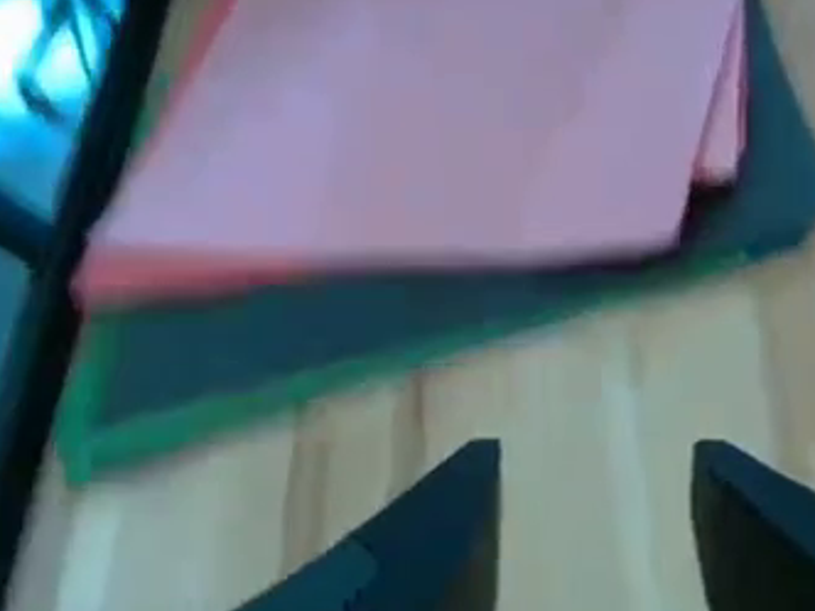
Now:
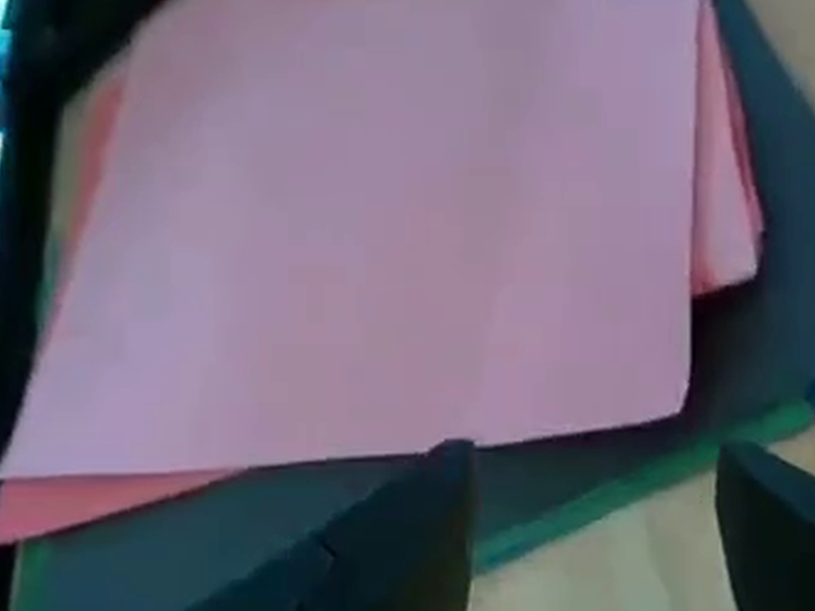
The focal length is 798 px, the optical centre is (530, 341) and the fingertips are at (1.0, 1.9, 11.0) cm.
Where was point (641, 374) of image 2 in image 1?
[641, 218]
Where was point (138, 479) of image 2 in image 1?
[221, 253]
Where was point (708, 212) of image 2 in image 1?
[712, 135]
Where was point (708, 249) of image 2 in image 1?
[706, 157]
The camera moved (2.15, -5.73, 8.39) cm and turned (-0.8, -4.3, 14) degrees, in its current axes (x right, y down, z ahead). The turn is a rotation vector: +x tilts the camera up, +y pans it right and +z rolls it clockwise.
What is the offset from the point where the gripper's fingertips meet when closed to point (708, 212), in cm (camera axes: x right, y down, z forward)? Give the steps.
In image 1: (712, 135)
Lens distortion: small
Without the rotation = (712, 135) rotated by (0.8, 4.3, -14) degrees = (718, 73)
Shift in y = 73 − 212 = -139 px
Pixels from centre = 73 − 341 = -268 px
Depth = (focal length × move down − pixels from centre × move ahead) ÷ shift = (798 × (-5.73) − (-268) × 8.39) ÷ (-139) = (-4572.54 − (-2248.52)) ÷ (-139) = -2324.02 ÷ (-139) = 16.7 cm
Right of the camera = (x − centre x) × depth ÷ focal length = (708 − 530) × 16.7 ÷ 798 = 3.7 cm
Down from the camera = (y − centre y) × depth ÷ focal length = (212 − 341) × 16.7 ÷ 798 = -2.7 cm
From the fingertips = (right, down, depth) − fingertips = (3.7, -2.7, 16.7) − (1.0, 1.9, 11.0) = (2.7, -4.6, 5.7) cm
If I closed now, would that point be between the fingertips? no
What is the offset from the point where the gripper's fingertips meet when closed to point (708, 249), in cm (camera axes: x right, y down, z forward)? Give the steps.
In image 1: (706, 157)
Lens distortion: small
Without the rotation = (706, 157) rotated by (0.8, 4.3, -14) degrees = (717, 97)
Shift in y = 97 − 249 = -152 px
Pixels from centre = 97 − 341 = -244 px
Depth = (focal length × move down − pixels from centre × move ahead) ÷ shift = (798 × (-5.73) − (-244) × 8.39) ÷ (-152) = (-4572.54 − (-2047.16)) ÷ (-152) = -2525.38 ÷ (-152) = 16.6 cm
Right of the camera = (x − centre x) × depth ÷ focal length = (708 − 530) × 16.6 ÷ 798 = 3.7 cm
Down from the camera = (y − centre y) × depth ÷ focal length = (249 − 341) × 16.6 ÷ 798 = -1.9 cm
From the fingertips = (right, down, depth) − fingertips = (3.7, -1.9, 16.6) − (1.0, 1.9, 11.0) = (2.7, -3.8, 5.6) cm
If I closed now, would that point be between the fingertips? no
